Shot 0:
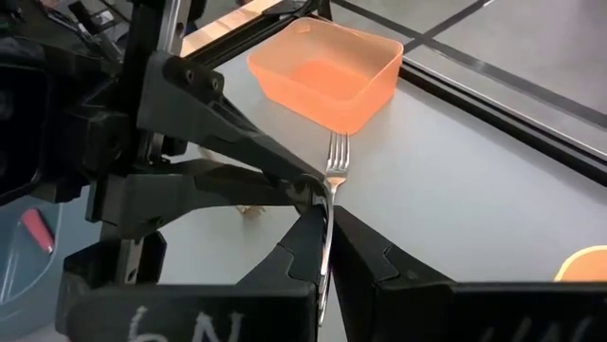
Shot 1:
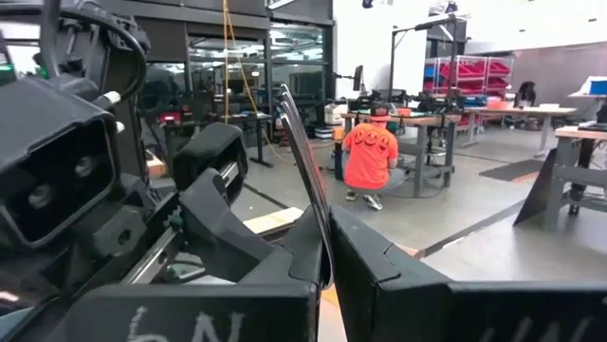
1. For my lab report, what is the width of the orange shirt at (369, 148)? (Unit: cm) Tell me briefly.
Probably around 42.4 centimeters.
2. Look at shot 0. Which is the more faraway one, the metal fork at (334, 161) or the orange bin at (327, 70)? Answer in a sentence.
The more distant is the orange bin.
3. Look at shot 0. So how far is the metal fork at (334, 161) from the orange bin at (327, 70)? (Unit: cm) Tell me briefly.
Straight line: 18.2 centimeters.
